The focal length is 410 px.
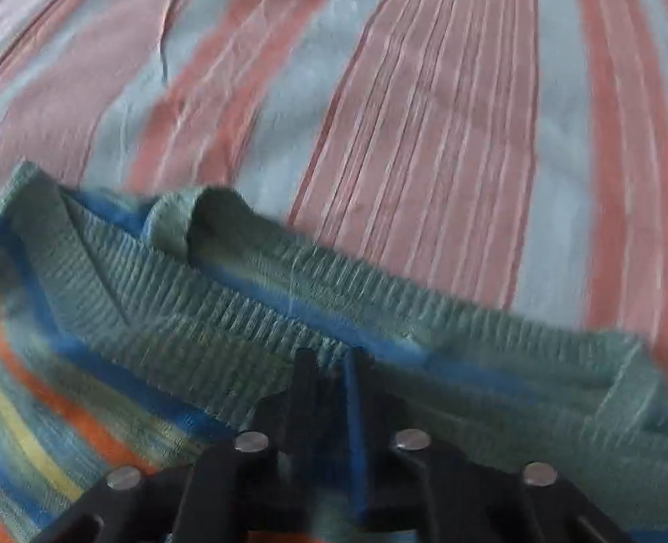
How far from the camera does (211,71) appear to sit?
0.18 m

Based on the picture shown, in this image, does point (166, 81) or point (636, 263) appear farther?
point (166, 81)

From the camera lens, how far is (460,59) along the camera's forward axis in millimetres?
168

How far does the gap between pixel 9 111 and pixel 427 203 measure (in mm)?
256

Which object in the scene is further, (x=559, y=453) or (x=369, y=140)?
(x=369, y=140)

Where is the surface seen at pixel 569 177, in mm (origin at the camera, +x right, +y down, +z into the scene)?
(97, -38, 146)

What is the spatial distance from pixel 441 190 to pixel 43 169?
0.637 ft

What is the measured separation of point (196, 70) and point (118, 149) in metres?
0.06

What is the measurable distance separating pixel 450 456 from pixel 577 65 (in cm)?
19.6

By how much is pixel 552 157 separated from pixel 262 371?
14.0 centimetres

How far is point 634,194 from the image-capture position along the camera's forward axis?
14.0 cm

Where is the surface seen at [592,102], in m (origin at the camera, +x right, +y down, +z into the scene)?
(0.125, -0.079, 0.156)

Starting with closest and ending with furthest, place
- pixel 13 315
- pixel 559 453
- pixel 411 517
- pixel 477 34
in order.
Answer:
pixel 411 517
pixel 559 453
pixel 13 315
pixel 477 34

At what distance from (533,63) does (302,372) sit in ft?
0.58

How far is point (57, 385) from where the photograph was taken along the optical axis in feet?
0.41

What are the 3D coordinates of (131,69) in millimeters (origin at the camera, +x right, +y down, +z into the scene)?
(-110, -109, 184)

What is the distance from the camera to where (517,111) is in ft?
0.52

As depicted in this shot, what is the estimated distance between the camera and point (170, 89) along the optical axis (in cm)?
17.6

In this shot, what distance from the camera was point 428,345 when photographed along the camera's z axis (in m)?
0.13

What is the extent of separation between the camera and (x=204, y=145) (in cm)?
16.4

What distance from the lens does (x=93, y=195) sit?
159 millimetres

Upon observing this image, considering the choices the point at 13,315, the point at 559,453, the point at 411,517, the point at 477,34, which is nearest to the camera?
the point at 411,517
